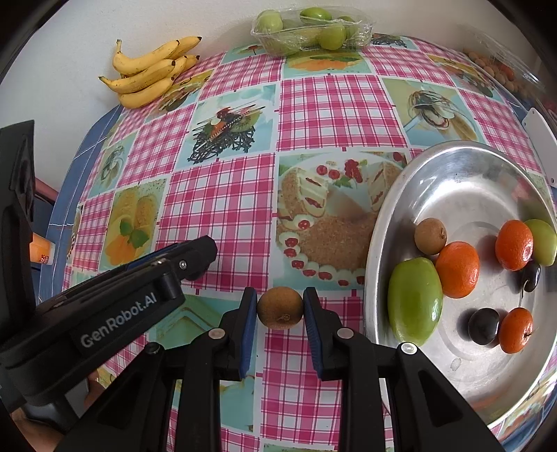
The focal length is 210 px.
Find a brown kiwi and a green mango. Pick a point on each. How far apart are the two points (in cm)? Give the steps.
Brown kiwi: at (279, 307), depth ~ 10.8 cm
Green mango: at (414, 299), depth ~ 9.7 cm
Difference in the image plane ~ 7.4 cm
Depth difference = 10.8 - 9.7 = 1.1 cm
Total distance = sqrt(difference in the image plane**2 + depth difference**2) = sqrt(7.4**2 + 1.1**2) = 7.5 cm
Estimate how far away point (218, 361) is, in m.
0.066
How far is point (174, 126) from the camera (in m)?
0.241
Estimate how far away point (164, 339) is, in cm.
15.9
